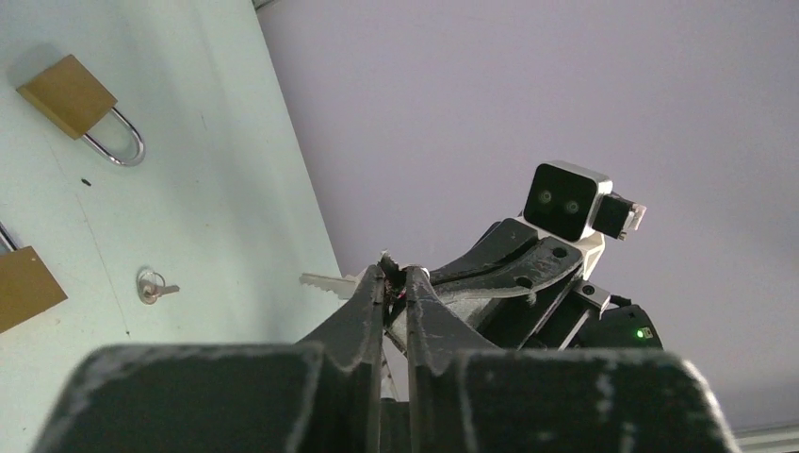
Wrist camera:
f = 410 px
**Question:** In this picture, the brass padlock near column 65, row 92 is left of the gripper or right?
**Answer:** left

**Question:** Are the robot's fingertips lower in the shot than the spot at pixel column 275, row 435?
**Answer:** no

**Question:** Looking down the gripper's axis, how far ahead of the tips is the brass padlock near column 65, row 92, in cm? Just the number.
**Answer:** 23

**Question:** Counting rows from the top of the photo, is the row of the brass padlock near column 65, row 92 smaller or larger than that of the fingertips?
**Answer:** smaller

